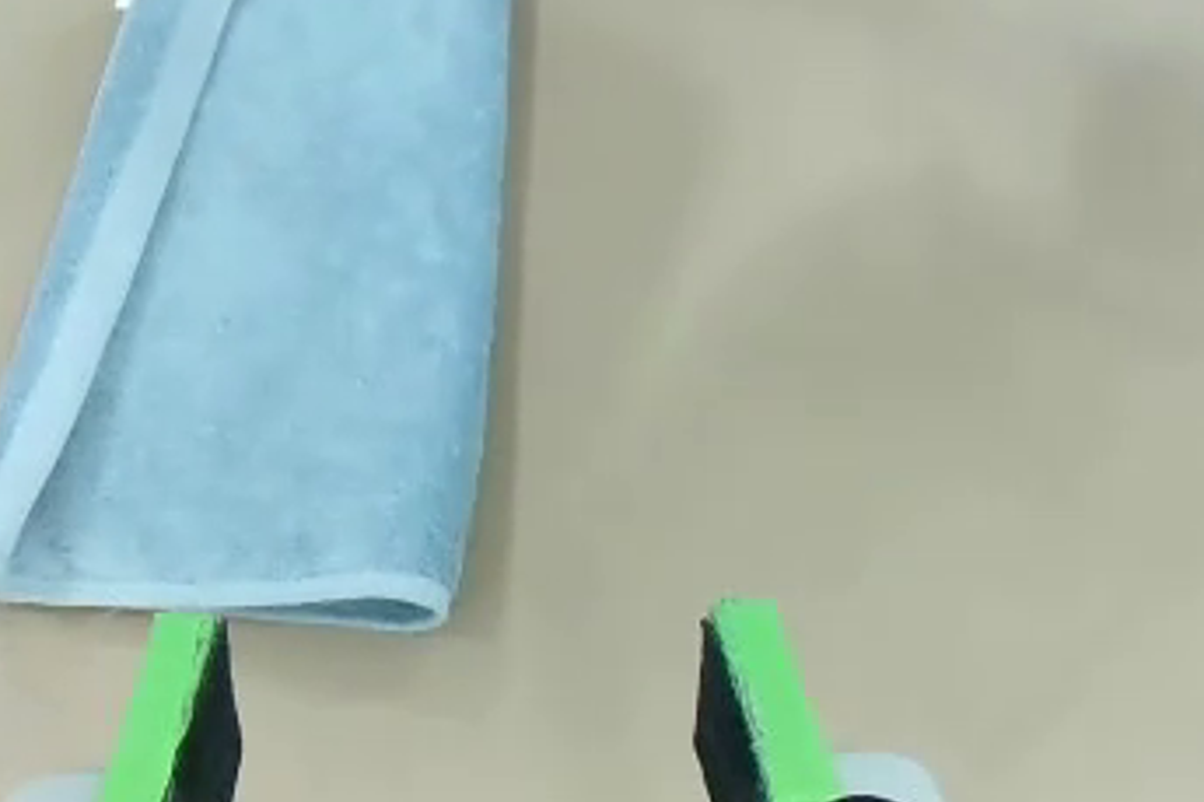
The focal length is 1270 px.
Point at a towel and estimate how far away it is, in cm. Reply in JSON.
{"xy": [239, 411], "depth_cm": 40.5}
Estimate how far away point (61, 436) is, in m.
0.391
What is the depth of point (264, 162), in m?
0.462
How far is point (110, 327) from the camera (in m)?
0.417
